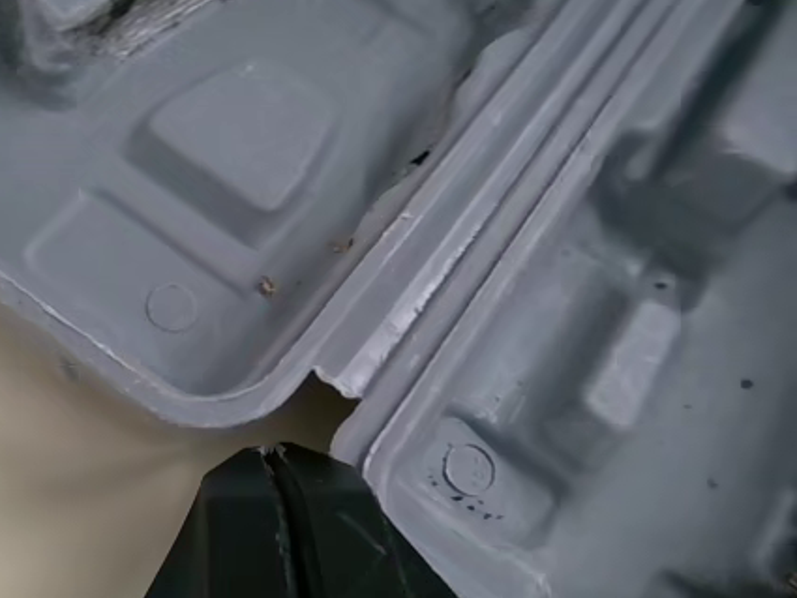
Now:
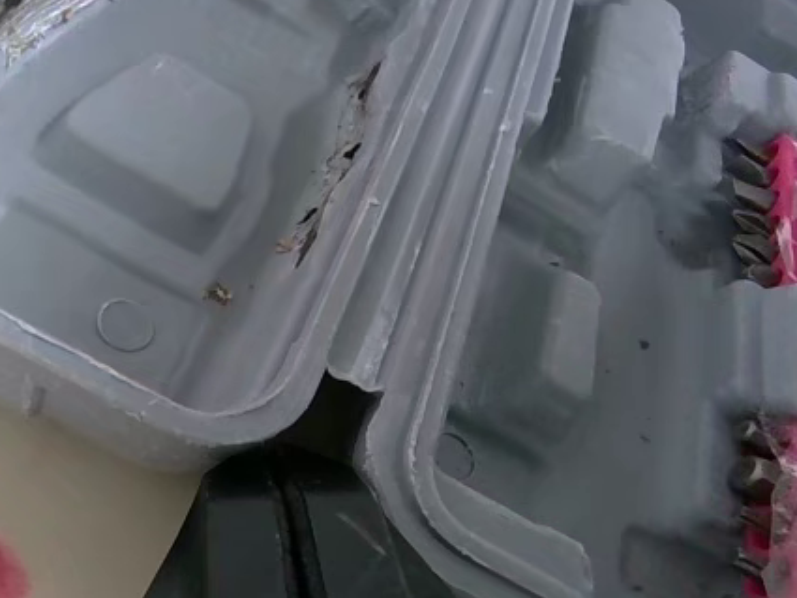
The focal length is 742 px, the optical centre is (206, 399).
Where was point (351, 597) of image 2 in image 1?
on the gripper
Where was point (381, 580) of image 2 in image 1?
on the gripper
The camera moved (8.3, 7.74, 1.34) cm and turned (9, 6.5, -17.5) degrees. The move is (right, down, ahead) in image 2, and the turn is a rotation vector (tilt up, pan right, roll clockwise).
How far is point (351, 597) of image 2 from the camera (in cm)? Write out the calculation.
Match in image 1: it moves with the camera, so can't triangulate
Depth ≈ 6.3 cm
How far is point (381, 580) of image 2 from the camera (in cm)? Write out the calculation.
Match in image 1: it moves with the camera, so can't triangulate
Depth ≈ 6.5 cm
